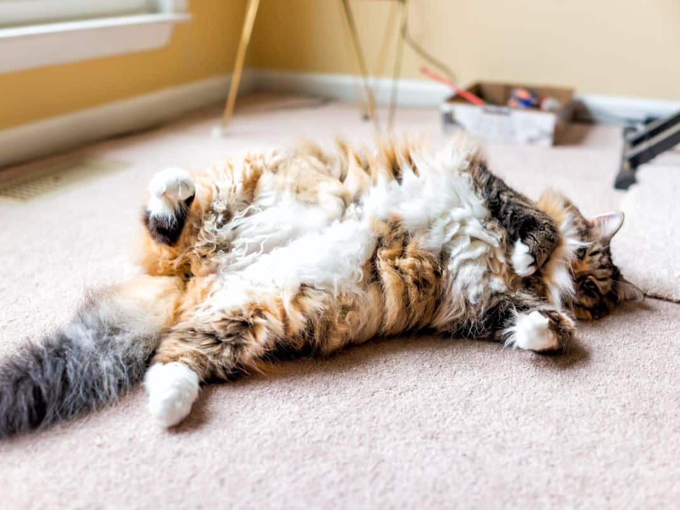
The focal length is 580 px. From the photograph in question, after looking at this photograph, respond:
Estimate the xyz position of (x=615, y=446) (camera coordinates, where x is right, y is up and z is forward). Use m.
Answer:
(0.50, -0.35, 1.06)

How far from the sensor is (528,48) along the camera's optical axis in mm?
3207

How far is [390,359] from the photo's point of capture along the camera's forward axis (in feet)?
4.26

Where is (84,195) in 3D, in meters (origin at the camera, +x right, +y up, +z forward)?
(-0.94, 0.22, 2.13)

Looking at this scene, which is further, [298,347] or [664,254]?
[664,254]

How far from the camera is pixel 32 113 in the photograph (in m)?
2.44

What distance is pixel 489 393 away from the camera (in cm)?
120

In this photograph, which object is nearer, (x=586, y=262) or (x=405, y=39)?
(x=586, y=262)

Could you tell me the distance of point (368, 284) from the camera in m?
1.31

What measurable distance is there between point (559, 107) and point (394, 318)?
82.9 inches

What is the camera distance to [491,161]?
2581mm

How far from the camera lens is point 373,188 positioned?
141 centimetres

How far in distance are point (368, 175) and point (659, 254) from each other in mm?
934

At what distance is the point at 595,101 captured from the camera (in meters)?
3.17

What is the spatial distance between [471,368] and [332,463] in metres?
0.42

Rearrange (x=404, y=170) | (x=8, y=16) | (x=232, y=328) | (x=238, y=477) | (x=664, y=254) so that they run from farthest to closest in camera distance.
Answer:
(x=8, y=16)
(x=664, y=254)
(x=404, y=170)
(x=232, y=328)
(x=238, y=477)

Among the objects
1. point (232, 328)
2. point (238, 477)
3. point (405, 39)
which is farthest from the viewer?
point (405, 39)

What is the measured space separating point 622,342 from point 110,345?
1147 mm

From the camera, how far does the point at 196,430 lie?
1.06 metres

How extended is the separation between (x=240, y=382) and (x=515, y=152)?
197 cm

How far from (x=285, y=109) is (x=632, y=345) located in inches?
97.1

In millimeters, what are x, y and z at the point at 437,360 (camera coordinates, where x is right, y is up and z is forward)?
(218, -236, 1301)
